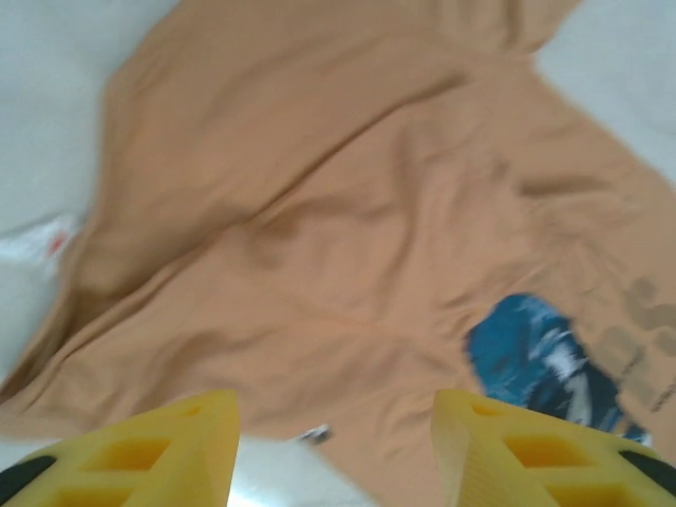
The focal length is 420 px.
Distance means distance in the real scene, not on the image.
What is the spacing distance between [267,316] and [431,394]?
128mm

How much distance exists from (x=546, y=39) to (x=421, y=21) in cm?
9.7

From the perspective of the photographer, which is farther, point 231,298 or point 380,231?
point 380,231

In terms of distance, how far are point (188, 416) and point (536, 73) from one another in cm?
30.4

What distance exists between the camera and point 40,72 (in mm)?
184

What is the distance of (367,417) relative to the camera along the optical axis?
264 mm

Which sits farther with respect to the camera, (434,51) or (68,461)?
(434,51)

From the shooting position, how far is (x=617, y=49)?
0.995ft

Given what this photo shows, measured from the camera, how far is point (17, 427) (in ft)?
0.646

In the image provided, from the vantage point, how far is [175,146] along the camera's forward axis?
0.207 meters

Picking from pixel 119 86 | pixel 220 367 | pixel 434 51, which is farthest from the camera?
pixel 434 51

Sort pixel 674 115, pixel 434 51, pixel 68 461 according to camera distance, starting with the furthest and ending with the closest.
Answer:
pixel 674 115, pixel 434 51, pixel 68 461

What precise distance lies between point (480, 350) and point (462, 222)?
0.090 metres

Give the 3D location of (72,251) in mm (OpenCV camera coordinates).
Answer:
(-124, -1, 197)

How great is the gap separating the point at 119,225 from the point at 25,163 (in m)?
0.047

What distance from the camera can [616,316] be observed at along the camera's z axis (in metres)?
0.336

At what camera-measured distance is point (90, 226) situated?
197 millimetres

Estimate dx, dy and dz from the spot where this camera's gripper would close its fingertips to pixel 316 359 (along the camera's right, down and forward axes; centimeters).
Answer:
(-1.0, 2.7, 15.5)

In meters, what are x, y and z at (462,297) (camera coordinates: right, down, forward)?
(0.088, 0.029, 0.279)

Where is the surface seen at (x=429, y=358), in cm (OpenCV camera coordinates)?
(6.5, 6.9, 27.6)

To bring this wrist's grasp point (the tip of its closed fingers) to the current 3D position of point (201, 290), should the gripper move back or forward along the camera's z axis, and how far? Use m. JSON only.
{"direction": "forward", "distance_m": 0.127}

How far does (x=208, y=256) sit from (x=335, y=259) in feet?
0.235

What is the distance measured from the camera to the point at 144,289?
0.681 feet

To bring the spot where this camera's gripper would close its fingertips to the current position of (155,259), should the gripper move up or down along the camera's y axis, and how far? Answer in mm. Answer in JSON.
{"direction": "up", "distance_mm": 33}

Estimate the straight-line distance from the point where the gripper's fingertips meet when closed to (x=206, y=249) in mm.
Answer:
147

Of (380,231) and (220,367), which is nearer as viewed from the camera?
(220,367)

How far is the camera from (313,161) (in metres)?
0.233
